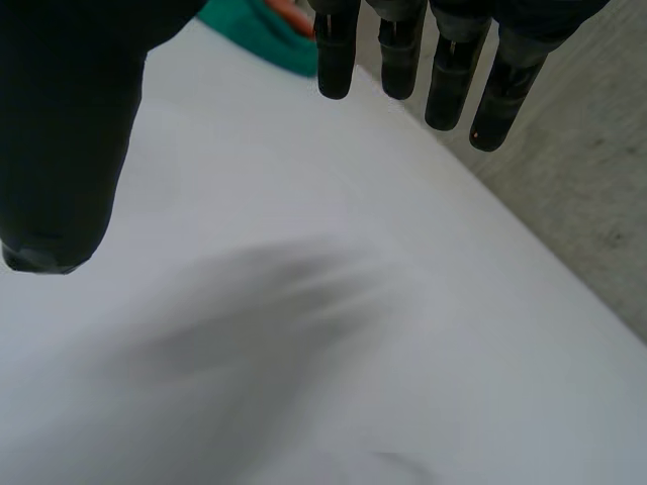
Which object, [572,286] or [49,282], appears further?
[572,286]

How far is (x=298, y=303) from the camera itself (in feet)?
0.827

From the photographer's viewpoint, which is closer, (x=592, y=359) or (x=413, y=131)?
(x=592, y=359)

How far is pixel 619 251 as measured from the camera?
551mm

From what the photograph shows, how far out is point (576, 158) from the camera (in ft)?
1.876

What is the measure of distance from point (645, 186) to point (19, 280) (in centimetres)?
66.9

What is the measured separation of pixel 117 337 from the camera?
0.588 feet

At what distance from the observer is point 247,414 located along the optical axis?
18.6 cm

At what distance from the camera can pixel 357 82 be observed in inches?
27.17

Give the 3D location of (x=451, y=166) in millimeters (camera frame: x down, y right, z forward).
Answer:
(-118, 212, 641)

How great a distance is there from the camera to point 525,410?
0.294 m

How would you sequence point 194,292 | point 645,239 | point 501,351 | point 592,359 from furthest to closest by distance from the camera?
point 645,239 > point 592,359 > point 501,351 > point 194,292

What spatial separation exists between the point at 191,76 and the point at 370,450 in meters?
0.356

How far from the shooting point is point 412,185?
484mm

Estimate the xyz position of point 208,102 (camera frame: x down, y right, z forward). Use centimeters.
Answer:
(-12.6, -10.2, 36.6)

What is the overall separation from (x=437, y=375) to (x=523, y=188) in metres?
0.462

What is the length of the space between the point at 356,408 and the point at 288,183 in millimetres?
193

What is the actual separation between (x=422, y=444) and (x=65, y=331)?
193 mm

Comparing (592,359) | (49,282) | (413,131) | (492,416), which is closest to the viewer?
(49,282)

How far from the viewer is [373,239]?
34.9cm

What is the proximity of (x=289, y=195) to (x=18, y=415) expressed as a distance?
22.7 cm

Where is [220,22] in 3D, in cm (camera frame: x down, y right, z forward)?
(-26.8, -12.2, 48.9)

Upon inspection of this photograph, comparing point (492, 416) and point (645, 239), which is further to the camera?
point (645, 239)
